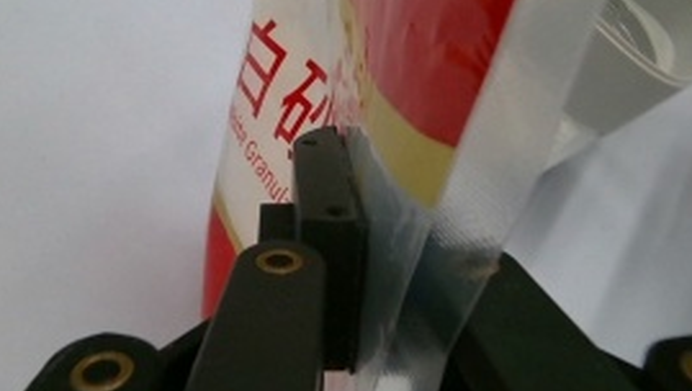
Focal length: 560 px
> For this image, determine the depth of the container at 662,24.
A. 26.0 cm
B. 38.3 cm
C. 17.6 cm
A. 26.0 cm
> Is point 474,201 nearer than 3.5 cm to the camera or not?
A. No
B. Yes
A. No
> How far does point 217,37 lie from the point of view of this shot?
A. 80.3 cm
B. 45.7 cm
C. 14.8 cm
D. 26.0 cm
D. 26.0 cm
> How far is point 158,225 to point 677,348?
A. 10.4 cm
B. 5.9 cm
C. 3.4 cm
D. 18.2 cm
D. 18.2 cm
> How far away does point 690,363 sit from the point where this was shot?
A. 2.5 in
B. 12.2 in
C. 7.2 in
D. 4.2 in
A. 2.5 in
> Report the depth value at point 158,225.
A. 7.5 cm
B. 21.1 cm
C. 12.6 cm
B. 21.1 cm
